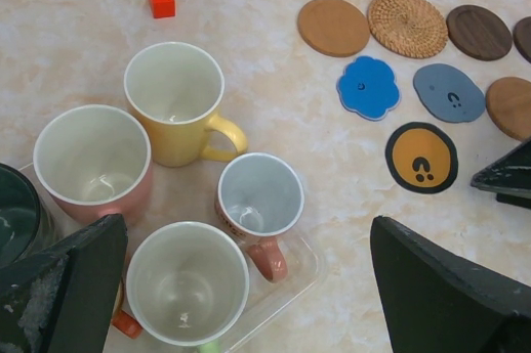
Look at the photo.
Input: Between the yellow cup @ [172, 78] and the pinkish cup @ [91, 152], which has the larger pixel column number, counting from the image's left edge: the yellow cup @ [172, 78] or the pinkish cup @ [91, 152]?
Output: The yellow cup
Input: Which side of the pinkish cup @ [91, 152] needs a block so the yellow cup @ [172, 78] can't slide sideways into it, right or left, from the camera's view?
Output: Right
